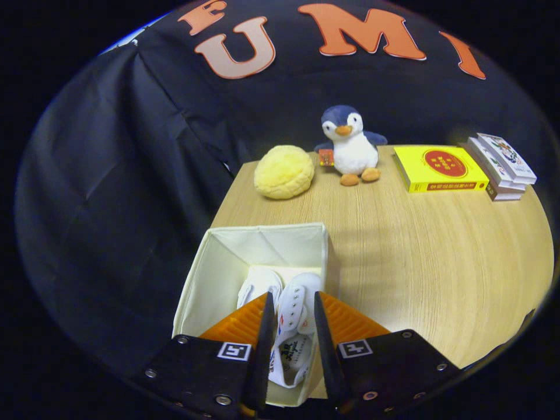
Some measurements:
Is the separation between the open storage box seen at [202, 286] and the camera under 120 millimetres? Answer: no
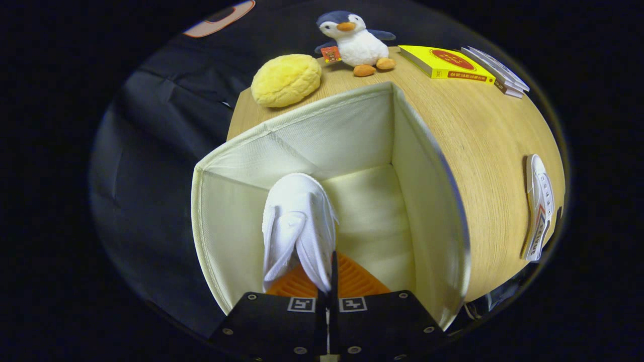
Is the separation between the yellow cushion seen at [286, 81] and the camera under 100 millimetres? Answer: no
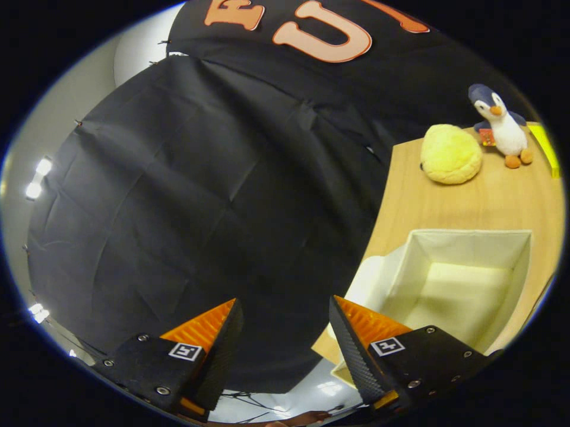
Is the separation between the wooden worktop seen at [430, 207] and the camera under 790 millimetres? Answer: yes
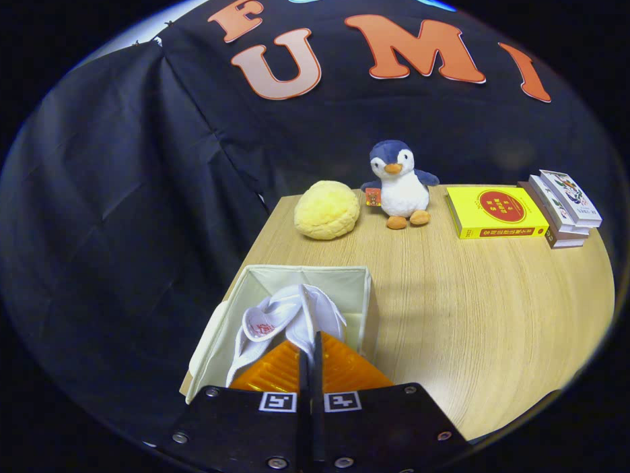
Is the separation between the open cream fabric storage box seen at [336, 284] and the camera under 700 millimetres? Answer: yes
